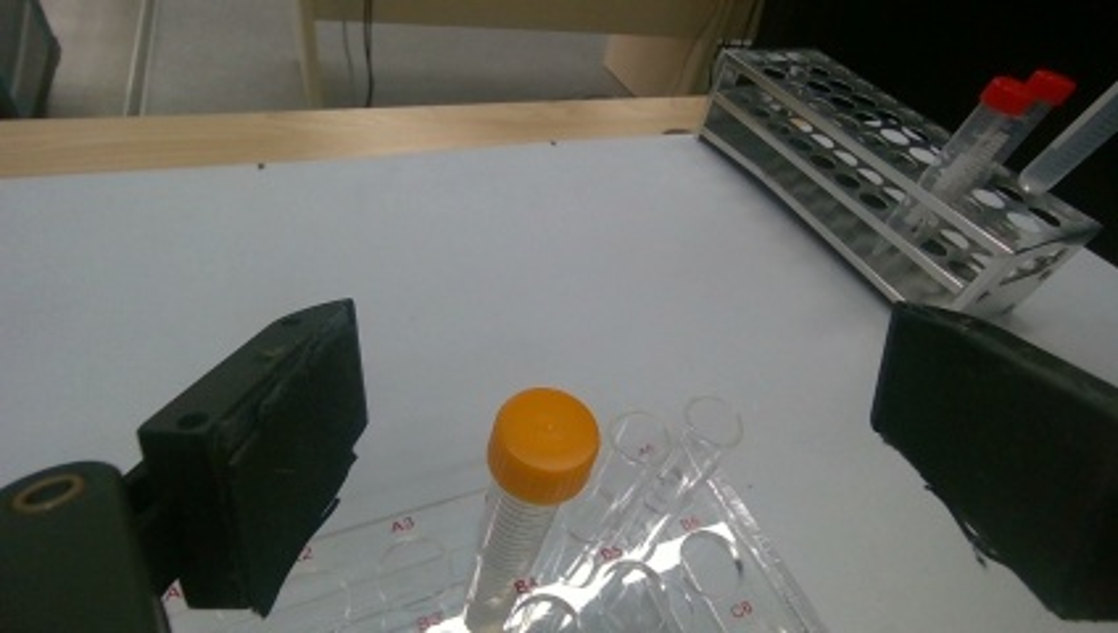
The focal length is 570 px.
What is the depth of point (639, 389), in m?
0.280
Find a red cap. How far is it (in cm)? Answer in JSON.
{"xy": [1050, 85], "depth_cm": 31.3}
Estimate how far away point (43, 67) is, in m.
1.378
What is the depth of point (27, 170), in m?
0.336
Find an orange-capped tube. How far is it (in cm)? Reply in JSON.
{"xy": [544, 441], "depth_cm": 10.8}
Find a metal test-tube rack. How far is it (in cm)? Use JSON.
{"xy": [963, 259], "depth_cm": 32.1}
